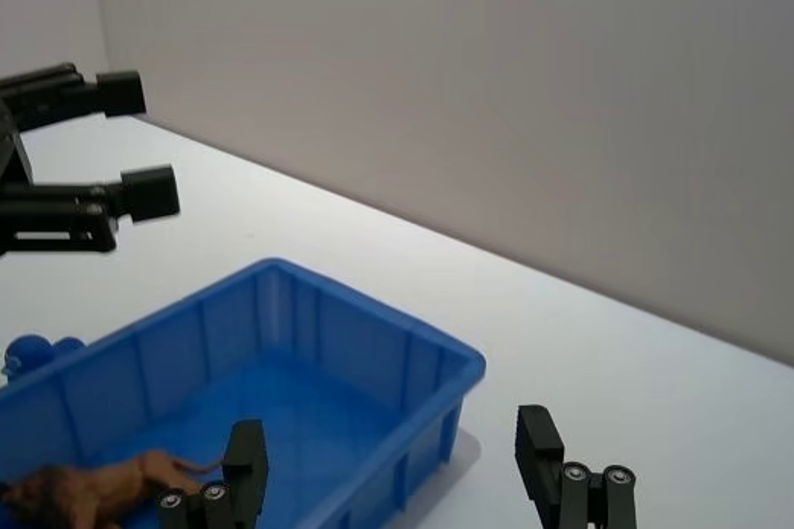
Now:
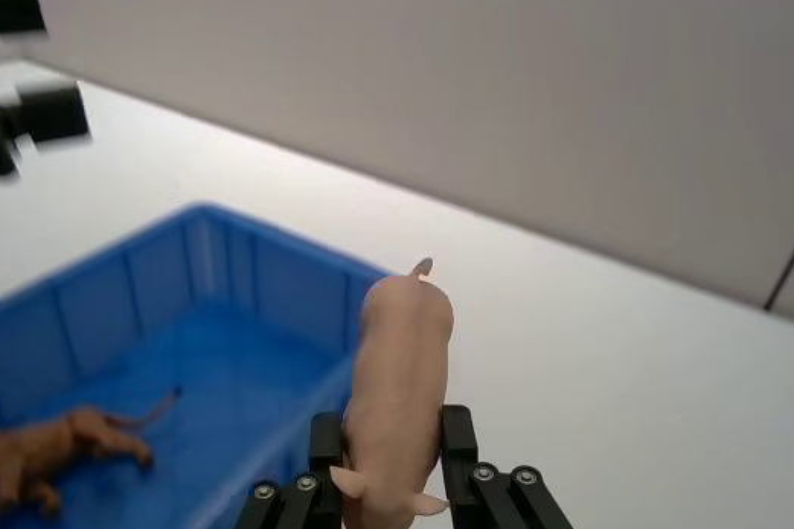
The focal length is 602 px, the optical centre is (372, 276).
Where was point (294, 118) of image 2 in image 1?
[362, 171]
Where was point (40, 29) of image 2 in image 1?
[141, 111]
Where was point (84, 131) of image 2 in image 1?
[176, 210]
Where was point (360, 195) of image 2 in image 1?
[423, 249]
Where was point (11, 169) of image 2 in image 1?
[112, 246]
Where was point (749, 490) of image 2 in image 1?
out of view
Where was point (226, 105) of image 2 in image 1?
[297, 157]
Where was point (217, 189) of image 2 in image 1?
[288, 241]
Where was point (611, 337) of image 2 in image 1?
[676, 407]
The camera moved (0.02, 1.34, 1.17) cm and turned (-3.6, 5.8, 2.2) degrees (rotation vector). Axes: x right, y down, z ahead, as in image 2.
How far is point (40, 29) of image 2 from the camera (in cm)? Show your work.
Match in image 1: (141, 111)
Lens distortion: small
Without the rotation = (141, 111) rotated by (3.6, -5.8, -2.2) degrees = (55, 72)
Parallax in y = 72 - 29 = 43 px
Pixels from centre = 72 - 276 = -204 px
Depth = (focal length × move down - pixels from centre × move ahead) / parallax = (602 × 1.34 - (-204) × 1.17) / 43 = (806.68 - (-238.68)) / 43 = 1045.36 / 43 = 24.3 cm
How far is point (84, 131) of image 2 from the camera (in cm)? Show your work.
Match in image 1: (176, 210)
Lens distortion: small
Without the rotation = (176, 210) rotated by (3.6, -5.8, -2.2) degrees = (101, 177)
Parallax in y = 177 - 131 = 46 px
Pixels from centre = 177 - 276 = -99 px
Depth = (focal length × move down - pixels from centre × move ahead) / parallax = (602 × 1.34 - (-99) × 1.17) / 46 = (806.68 - (-115.83)) / 46 = 922.51 / 46 = 20.1 cm
